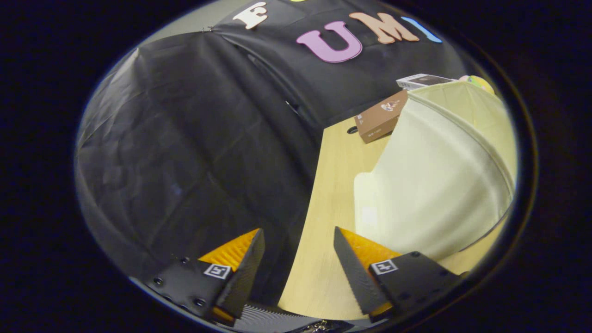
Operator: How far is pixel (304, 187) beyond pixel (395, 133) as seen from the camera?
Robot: 0.428 m
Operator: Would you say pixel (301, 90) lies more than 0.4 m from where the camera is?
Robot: yes
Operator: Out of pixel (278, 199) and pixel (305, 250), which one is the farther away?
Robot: pixel (278, 199)
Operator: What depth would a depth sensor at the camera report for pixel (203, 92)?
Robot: 0.404 m
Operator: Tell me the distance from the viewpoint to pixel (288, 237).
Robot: 0.540 m
